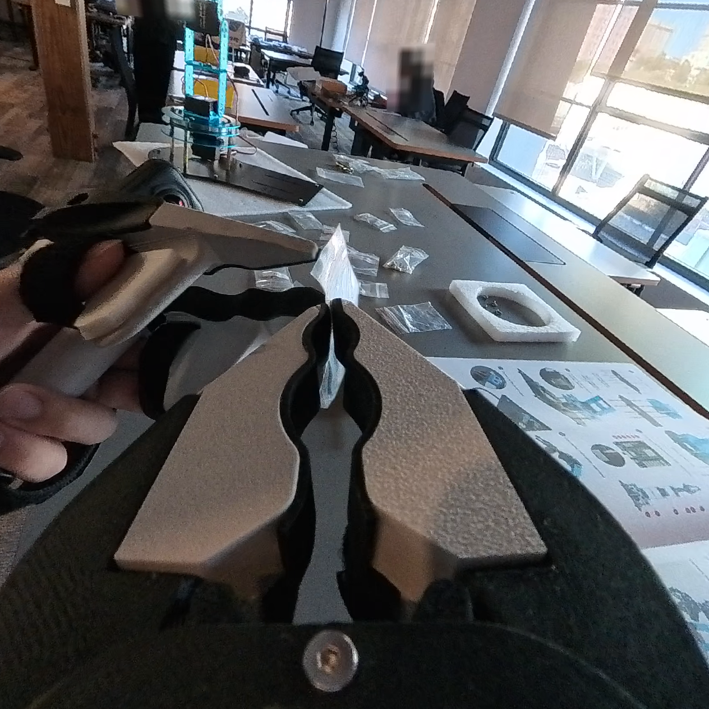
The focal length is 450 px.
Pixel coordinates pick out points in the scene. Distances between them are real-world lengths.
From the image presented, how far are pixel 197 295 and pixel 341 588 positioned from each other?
17.0 centimetres

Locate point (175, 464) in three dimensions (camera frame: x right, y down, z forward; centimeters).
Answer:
(-3.1, 1.9, 7.9)

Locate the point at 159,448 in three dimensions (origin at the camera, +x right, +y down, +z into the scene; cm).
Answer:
(-3.6, 1.7, 8.2)

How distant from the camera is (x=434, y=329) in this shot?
1.611ft

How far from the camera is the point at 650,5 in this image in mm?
3734

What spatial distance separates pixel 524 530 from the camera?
70mm

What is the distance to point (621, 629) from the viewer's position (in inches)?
2.30

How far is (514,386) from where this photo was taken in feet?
1.435

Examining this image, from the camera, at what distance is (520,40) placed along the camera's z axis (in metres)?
4.818

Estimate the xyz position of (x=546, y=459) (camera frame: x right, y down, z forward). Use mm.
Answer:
(34, 18, 82)

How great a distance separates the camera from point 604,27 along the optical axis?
4078 millimetres

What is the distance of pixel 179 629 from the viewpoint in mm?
53

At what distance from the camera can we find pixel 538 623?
59 mm
